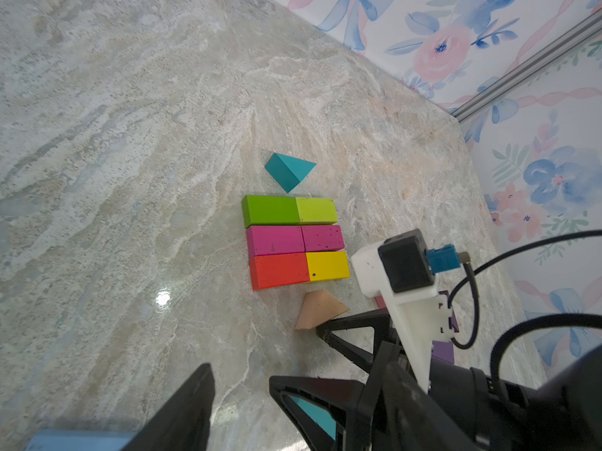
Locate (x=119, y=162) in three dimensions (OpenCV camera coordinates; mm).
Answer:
(-154, -50, 216)

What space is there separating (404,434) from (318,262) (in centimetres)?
20.6

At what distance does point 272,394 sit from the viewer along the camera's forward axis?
0.193 m

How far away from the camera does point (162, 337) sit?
194 mm

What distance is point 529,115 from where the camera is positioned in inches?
25.65

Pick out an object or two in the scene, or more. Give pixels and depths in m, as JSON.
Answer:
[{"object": "marble table", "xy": [101, 195], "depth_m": 0.201}]

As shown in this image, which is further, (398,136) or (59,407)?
(398,136)

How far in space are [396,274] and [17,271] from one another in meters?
0.243

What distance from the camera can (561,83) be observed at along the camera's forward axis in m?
0.606

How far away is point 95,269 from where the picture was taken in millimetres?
185

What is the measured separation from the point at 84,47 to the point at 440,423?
347 millimetres

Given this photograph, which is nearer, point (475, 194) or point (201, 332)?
point (201, 332)

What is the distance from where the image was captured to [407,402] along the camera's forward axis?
7.4 cm

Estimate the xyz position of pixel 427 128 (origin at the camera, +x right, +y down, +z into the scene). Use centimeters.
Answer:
(30.4, -21.7, 60.7)

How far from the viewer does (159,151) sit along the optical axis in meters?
0.238

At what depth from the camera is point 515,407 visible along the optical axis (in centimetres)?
14.5

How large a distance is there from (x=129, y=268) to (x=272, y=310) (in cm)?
12.8

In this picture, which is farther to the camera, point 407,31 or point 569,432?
point 407,31
